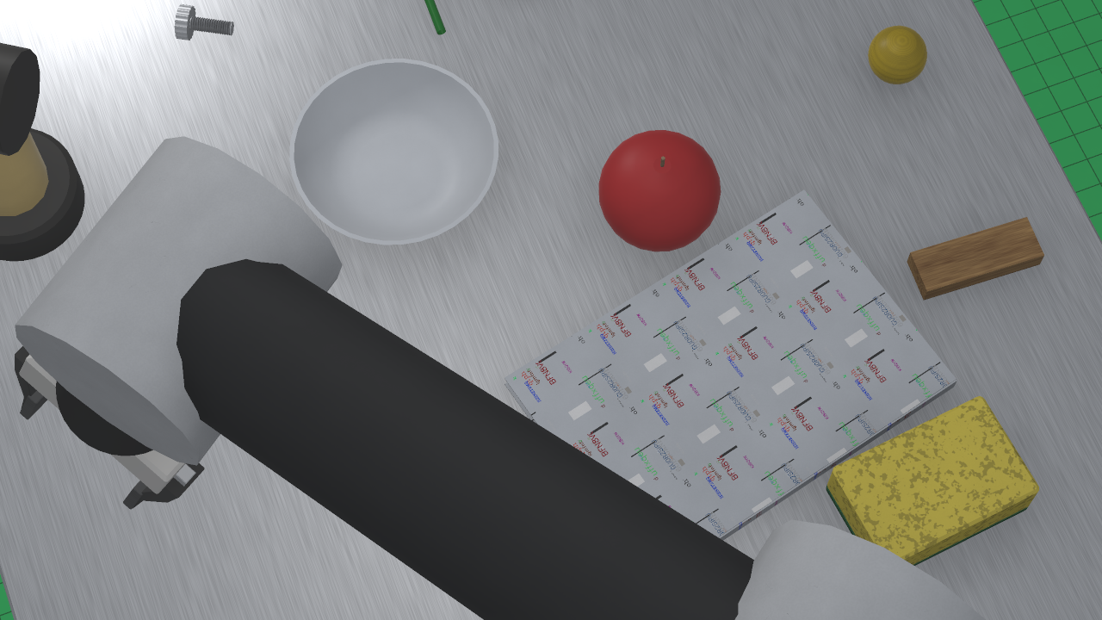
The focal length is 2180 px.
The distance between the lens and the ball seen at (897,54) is 4.8 feet.
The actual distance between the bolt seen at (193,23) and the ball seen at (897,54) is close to 1.6 feet.
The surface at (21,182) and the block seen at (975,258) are 2.0 feet apart.
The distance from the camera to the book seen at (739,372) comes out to 4.6 feet.
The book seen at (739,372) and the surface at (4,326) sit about 1.6 feet from each other.
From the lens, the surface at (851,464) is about 4.4 feet away.
